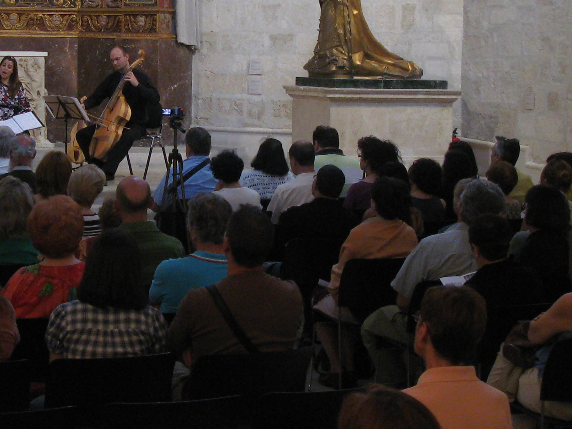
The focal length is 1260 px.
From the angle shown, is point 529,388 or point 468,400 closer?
point 468,400

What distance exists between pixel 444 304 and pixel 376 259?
2.34 meters

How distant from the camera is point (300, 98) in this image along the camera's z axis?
41.1 feet

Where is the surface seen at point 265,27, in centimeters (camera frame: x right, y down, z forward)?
(-24, -216, 1454)

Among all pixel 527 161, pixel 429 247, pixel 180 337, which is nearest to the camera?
pixel 180 337

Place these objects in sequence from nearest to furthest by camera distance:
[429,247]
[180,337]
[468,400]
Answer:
[468,400] → [180,337] → [429,247]

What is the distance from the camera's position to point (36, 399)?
14.9 ft

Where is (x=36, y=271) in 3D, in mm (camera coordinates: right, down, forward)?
(-959, 220, 4799)

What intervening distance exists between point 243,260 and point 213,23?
1040cm

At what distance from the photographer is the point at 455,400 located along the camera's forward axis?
330cm

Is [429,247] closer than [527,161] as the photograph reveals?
Yes

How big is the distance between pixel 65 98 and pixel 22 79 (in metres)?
1.43

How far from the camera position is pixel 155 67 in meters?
14.0

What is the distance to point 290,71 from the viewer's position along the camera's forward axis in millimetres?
14520

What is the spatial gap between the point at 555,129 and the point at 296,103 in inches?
103

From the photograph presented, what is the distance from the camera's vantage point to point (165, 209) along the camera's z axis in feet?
24.4

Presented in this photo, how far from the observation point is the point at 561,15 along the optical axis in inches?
507

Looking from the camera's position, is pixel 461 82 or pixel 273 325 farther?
pixel 461 82

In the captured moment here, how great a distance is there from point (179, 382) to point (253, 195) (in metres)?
2.44

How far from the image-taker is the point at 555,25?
13.0 metres

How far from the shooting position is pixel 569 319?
4.41 m

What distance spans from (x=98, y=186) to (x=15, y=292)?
4.28ft

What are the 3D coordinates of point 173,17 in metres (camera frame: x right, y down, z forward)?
(-1.27, -2.23, 14.13)
